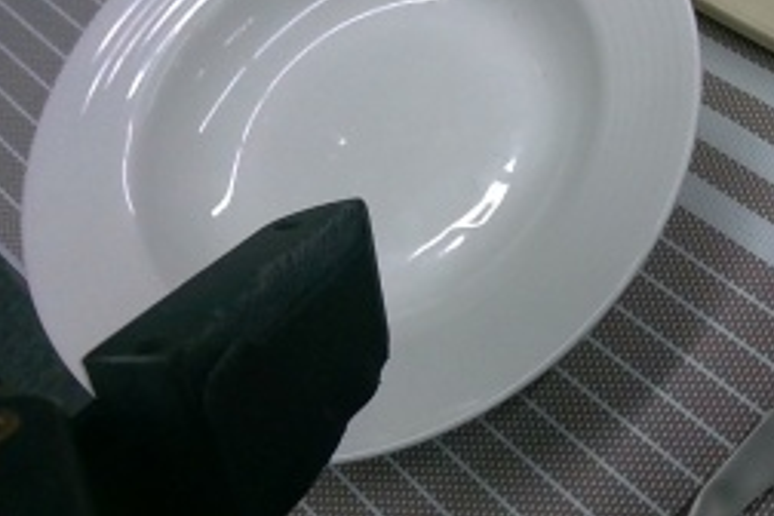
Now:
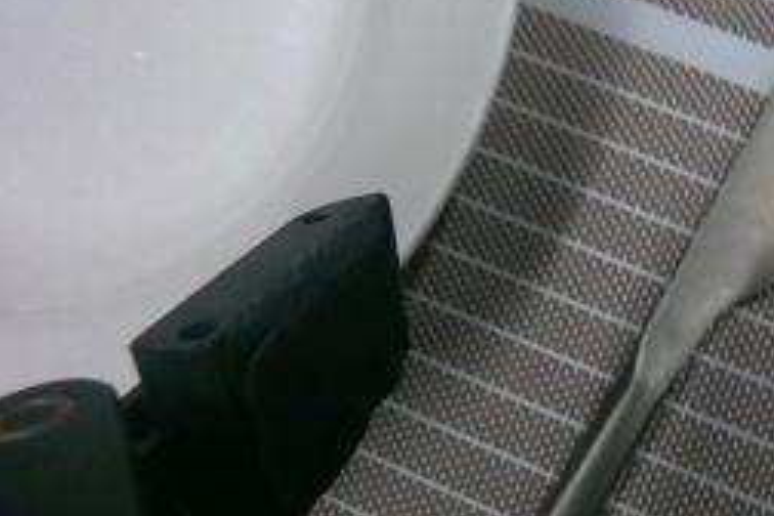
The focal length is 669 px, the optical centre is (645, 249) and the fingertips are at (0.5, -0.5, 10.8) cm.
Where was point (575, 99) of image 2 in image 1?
[695, 282]
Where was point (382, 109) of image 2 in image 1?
[553, 257]
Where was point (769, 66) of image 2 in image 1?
out of view
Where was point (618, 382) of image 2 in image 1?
out of view
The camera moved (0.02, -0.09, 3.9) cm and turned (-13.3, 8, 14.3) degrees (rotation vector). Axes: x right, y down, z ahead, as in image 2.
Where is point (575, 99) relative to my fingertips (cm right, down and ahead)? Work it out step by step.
In image 1: (695, 282)
Lens distortion: small
Without the rotation = (695, 282) rotated by (13.3, -8, -14.3) degrees = (589, 125)
Shift in y = 125 - 99 = 26 px
Pixels from centre = 125 - 249 = -124 px
Depth = (focal length * move down - pixels from centre * move ahead) / shift = (669 * (-0.09) - (-124) * 3.9) / 26 = (-60.21 - (-483.6)) / 26 = 423.39 / 26 = 16.3 cm
Right of the camera = (x - centre x) * depth / focal length = (575 - 645) * 16.3 / 669 = -1.7 cm
Down from the camera = (y - centre y) * depth / focal length = (99 - 249) * 16.3 / 669 = -3.7 cm
From the fingertips = (right, down, depth) - fingertips = (-1.7, -3.7, 16.3) - (0.5, -0.5, 10.8) = (-2.2, -3.2, 5.5) cm
Between the fingers? no
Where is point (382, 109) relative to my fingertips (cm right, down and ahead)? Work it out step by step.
In image 1: (553, 257)
Lens distortion: small
Without the rotation = (553, 257) rotated by (13.3, -8, -14.3) degrees = (438, 135)
Shift in x = 438 - 382 = 56 px
Pixels from centre = 438 - 645 = -207 px
Depth = (focal length * move right - pixels from centre * move ahead) / shift = (669 * 0.02 - (-207) * 3.9) / 56 = (13.38 - (-807.3)) / 56 = 820.68 / 56 = 14.7 cm
Right of the camera = (x - centre x) * depth / focal length = (382 - 645) * 14.7 / 669 = -5.8 cm
Down from the camera = (y - centre y) * depth / focal length = (109 - 249) * 14.7 / 669 = -3.1 cm
From the fingertips = (right, down, depth) - fingertips = (-5.8, -3.1, 14.7) - (0.5, -0.5, 10.8) = (-6.3, -2.6, 3.9) cm
Between the fingers? no
